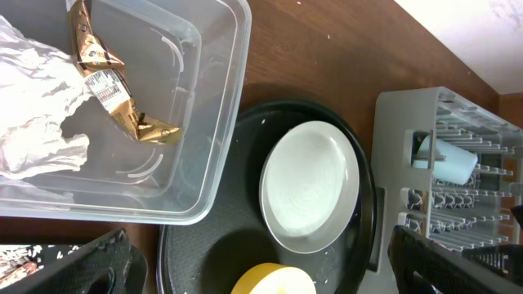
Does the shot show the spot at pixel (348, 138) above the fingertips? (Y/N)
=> Y.
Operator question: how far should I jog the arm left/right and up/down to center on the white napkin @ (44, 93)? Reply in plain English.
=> Needs 16.7 cm left and 2.1 cm up to point at the white napkin.
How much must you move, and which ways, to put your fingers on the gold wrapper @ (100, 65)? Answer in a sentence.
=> That's 13.2 cm left, 3.8 cm up and 15.2 cm forward.
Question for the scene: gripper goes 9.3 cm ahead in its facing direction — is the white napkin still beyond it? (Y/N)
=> Y
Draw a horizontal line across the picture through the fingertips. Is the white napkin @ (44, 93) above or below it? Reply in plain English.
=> The white napkin @ (44, 93) appears above the fingertips in the picture.
